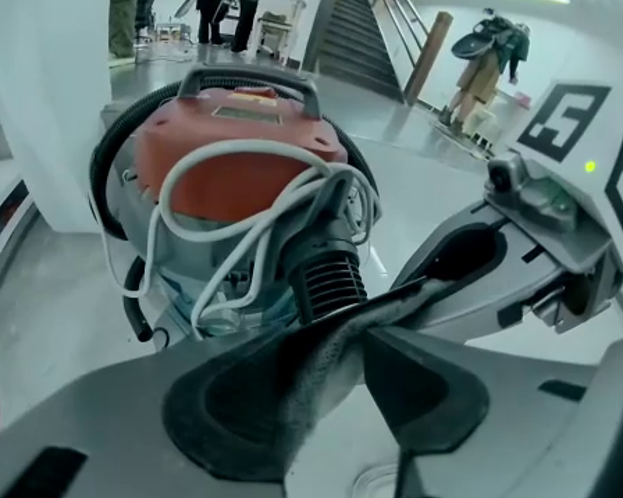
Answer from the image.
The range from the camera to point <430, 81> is 214cm.
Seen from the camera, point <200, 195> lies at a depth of 14cm.
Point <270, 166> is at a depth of 13cm.
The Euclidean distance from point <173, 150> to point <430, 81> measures 352cm.
